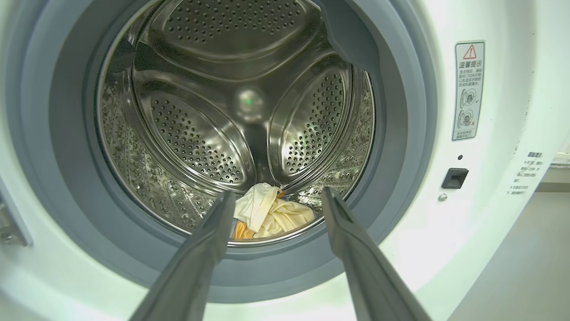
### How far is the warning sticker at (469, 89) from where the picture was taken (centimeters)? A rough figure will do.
~17 centimeters.

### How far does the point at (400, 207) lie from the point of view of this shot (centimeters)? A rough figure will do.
~22 centimeters.

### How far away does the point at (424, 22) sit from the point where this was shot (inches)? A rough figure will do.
~6 inches.

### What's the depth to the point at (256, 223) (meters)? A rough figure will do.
~0.36 meters.

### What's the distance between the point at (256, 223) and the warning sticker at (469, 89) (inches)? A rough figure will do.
~12 inches.

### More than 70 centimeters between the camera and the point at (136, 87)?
No.

